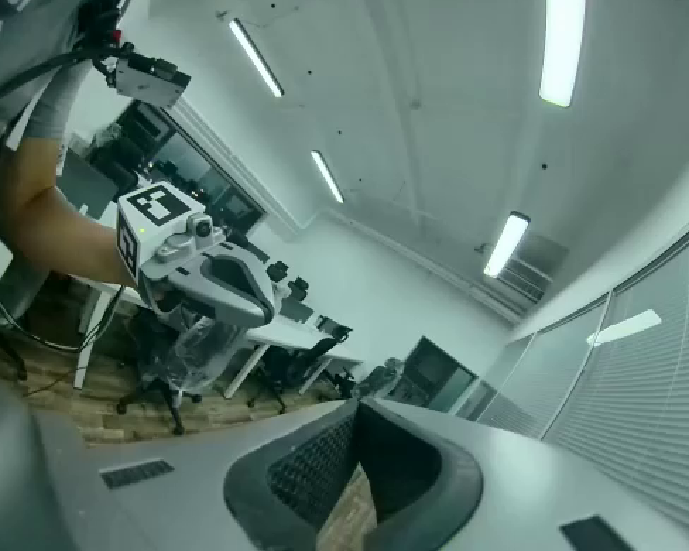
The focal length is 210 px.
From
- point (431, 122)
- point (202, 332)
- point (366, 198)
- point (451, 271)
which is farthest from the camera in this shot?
point (366, 198)

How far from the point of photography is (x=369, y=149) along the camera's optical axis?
3296 millimetres

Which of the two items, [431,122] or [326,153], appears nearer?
[431,122]

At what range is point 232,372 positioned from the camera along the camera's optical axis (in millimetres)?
2104

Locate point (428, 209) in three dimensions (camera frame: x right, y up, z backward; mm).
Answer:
(1469, 1191, -3567)

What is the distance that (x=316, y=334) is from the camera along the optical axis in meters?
2.978

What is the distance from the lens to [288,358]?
1996 mm

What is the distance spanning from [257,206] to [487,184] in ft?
15.531

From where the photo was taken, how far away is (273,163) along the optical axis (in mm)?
4357

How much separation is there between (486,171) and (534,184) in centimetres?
61.0

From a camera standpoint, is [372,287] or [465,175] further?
[372,287]

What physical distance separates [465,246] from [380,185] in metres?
1.930

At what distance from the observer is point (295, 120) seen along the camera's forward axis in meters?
3.604

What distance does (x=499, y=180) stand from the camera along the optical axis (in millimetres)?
2204

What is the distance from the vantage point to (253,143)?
3.864 metres

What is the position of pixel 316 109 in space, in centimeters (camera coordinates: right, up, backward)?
(-48.9, 275.7, -311.5)

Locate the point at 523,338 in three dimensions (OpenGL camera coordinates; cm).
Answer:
(221.9, -73.9, -205.8)

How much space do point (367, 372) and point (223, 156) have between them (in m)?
4.876

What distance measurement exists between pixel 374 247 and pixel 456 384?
10.484 feet

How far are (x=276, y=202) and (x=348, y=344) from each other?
11.327ft

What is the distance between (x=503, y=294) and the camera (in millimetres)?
2960

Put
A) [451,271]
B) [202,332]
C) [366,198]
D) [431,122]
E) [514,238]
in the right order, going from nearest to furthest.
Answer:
1. [202,332]
2. [514,238]
3. [431,122]
4. [451,271]
5. [366,198]

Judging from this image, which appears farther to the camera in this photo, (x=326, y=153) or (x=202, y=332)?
(x=326, y=153)
